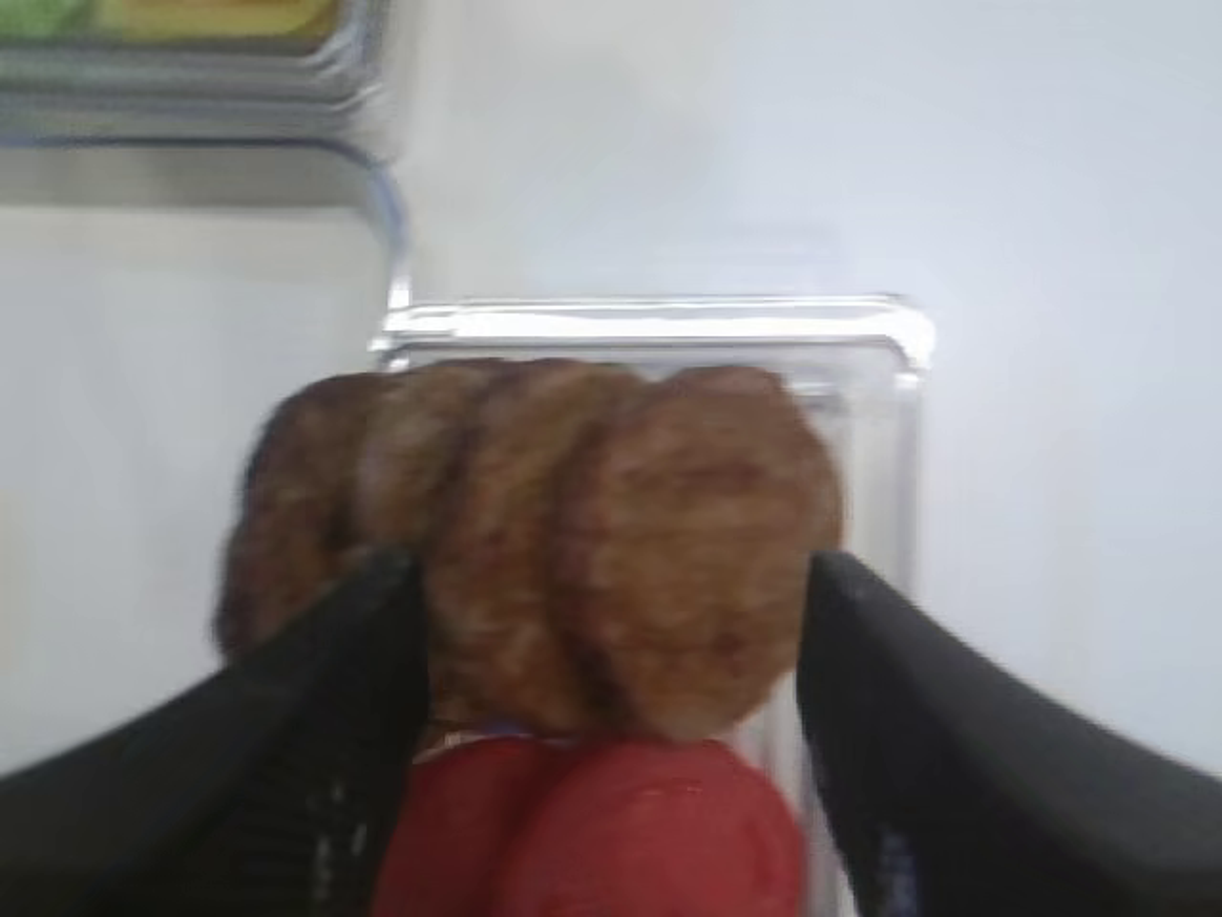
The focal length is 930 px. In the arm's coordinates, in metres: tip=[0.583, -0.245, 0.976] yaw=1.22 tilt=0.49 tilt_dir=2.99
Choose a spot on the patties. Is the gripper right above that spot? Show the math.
Patties: at (562, 545)
Where the gripper would land: (652, 578)
Error right in the picture: about -0.019 m
Error up in the picture: about 0.007 m
Picture right, in the arm's axes = (cos(yaw), sin(yaw)) = (cos(1.22), sin(1.22)) = (0.344, 0.939)
Picture up, in the arm's axes = (-sin(yaw), cos(yaw)) = (-0.939, 0.344)
Move = error right * picture right + error up * picture up = -0.019 * (0.344, 0.939) + 0.007 * (-0.939, 0.344) = (-0.013, -0.015) m
New position = tip + move = (0.583, -0.245) + (-0.013, -0.015) = (0.570, -0.260) m
Length of the move = sqrt((-0.013)^2 + (-0.015)^2) = 0.01985 m
Lined up (within 0.02 m)? 0.01985 < 0.02, so yes
